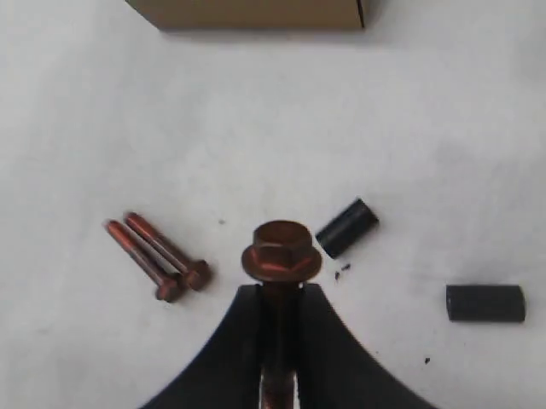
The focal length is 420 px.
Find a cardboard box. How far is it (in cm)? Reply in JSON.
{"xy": [167, 14], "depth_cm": 28.5}
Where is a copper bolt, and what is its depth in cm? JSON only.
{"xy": [169, 289], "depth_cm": 25.3}
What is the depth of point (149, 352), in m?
0.270
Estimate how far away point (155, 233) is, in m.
0.271
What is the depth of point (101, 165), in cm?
30.2
